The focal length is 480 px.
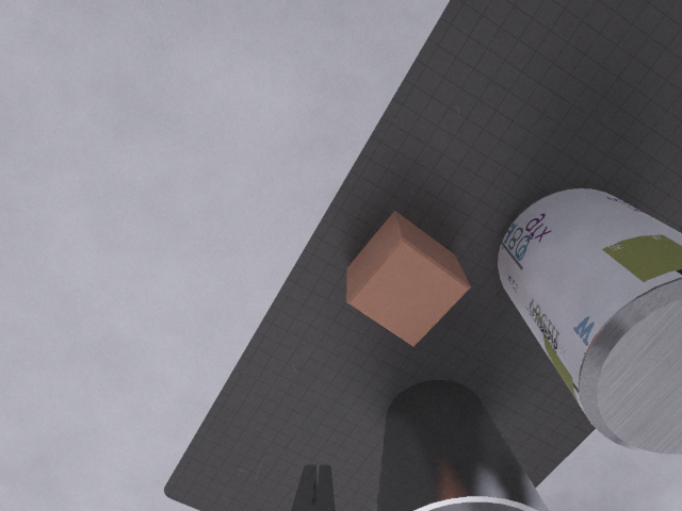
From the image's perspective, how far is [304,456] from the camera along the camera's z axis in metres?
0.32

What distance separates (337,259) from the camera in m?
0.27

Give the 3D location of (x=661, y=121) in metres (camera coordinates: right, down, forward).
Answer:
(0.156, -0.065, 0.234)

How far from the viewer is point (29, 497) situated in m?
0.34

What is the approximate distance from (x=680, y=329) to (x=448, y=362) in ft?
0.49

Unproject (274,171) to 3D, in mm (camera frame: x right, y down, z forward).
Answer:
(-34, -43, 248)

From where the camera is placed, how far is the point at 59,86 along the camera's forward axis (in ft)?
0.77

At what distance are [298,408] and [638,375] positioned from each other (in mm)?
201

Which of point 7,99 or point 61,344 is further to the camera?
point 61,344

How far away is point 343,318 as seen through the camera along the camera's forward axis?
0.921ft

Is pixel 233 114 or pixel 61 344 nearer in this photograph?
pixel 233 114

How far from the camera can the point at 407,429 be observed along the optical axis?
0.857 feet

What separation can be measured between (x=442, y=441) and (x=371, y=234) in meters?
0.11

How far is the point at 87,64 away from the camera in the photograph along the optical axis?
229 millimetres

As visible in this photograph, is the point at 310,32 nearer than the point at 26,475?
Yes

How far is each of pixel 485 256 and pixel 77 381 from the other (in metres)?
0.26

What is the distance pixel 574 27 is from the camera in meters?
0.22
